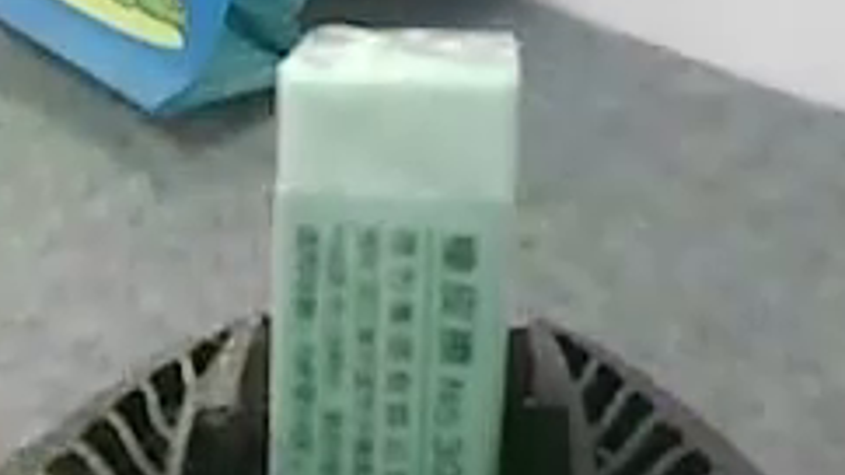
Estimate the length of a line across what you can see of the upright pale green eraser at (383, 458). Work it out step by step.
True size ≈ 1.7 cm
Opposite edges: (268, 455), (499, 462)
Apparent size = sqrt((499 - 268)^2 + (462 - 455)^2) = 231 px
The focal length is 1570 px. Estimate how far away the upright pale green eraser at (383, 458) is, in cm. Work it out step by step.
Depth = focal length * true size / apparent size = 1570 * 1.7 / 231 = 11.6 cm
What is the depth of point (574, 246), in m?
0.491
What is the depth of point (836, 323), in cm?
45.1
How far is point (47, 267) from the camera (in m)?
0.499
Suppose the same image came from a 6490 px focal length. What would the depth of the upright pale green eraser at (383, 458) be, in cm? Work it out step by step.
Depth = focal length * true size / apparent size = 6490 * 1.7 / 231 = 47.8 cm
